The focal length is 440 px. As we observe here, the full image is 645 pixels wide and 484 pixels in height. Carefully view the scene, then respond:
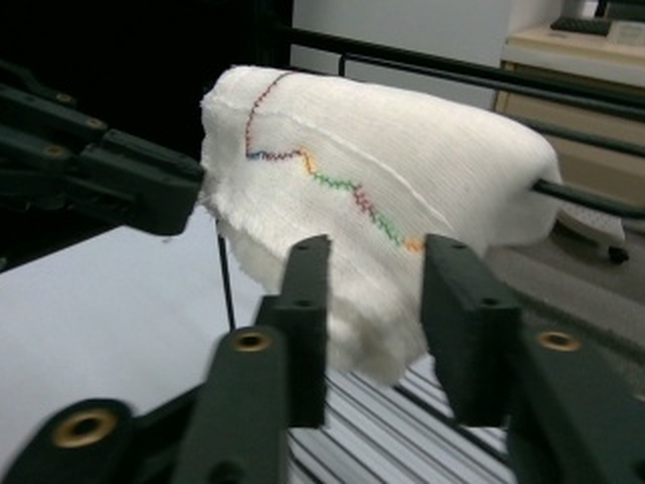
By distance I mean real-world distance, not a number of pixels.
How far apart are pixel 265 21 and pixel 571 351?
1507 mm

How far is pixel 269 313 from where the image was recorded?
7.9cm

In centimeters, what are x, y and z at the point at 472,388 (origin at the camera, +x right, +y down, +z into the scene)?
(2.7, 2.6, 7.7)

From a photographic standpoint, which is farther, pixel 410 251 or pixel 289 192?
pixel 289 192

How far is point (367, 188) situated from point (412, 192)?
14mm

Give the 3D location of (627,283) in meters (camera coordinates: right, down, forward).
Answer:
(1.056, 0.143, 1.468)

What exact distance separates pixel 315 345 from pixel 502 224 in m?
0.09

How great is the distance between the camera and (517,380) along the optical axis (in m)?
0.07

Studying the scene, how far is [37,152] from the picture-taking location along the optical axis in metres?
0.15

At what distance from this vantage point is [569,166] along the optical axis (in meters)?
1.26

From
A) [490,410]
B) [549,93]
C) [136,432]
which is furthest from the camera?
[549,93]

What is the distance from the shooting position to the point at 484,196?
0.421 feet

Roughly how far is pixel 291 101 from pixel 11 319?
0.43 meters

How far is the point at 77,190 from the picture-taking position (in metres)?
0.16

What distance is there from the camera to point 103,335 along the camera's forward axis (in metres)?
0.43

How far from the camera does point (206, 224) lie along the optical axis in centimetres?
59.2

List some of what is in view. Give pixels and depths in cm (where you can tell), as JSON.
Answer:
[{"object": "towel", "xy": [365, 182], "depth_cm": 13.8}, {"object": "rack", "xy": [617, 206]}]

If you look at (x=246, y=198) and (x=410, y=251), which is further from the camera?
(x=246, y=198)
